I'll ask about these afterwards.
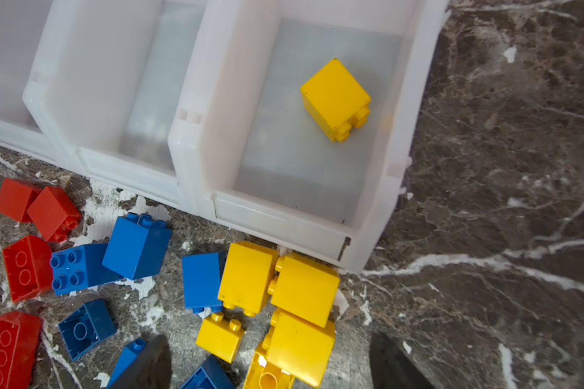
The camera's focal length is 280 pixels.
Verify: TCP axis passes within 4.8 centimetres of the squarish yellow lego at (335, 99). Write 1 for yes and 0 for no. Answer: 0
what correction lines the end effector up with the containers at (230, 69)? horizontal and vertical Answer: 2.2 centimetres left; 7.1 centimetres up.
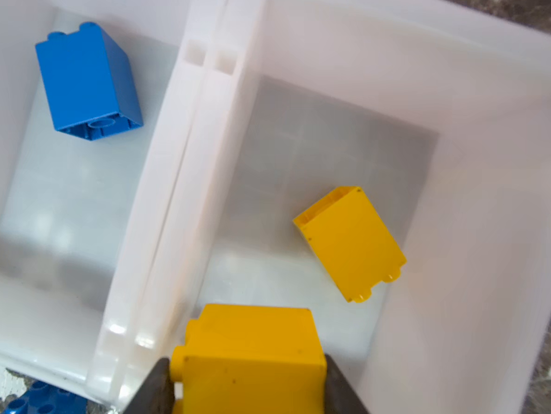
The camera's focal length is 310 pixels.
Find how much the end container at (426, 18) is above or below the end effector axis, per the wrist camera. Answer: 9.0 centimetres up.
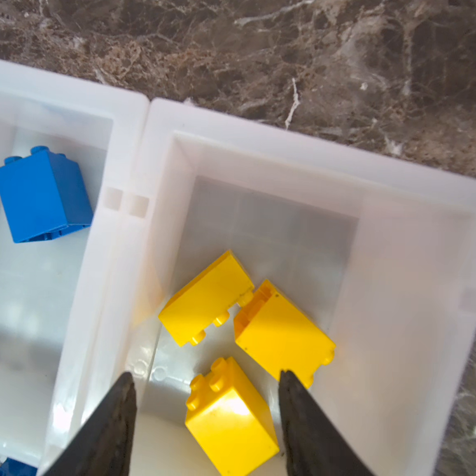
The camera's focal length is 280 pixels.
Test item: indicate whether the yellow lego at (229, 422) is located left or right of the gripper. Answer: Right.
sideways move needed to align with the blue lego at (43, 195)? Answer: 8.2 centimetres left.
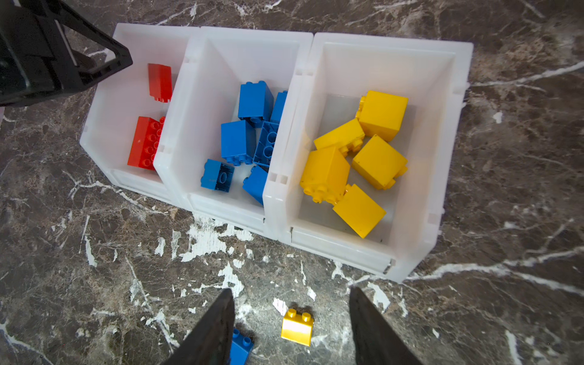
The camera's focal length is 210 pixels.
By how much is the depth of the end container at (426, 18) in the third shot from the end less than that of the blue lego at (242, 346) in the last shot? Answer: 13.5 centimetres.
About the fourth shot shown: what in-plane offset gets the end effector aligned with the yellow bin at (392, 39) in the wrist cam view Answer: 8.3 centimetres right; 10.9 centimetres up.
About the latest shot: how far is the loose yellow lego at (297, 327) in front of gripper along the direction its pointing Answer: 6.6 centimetres.
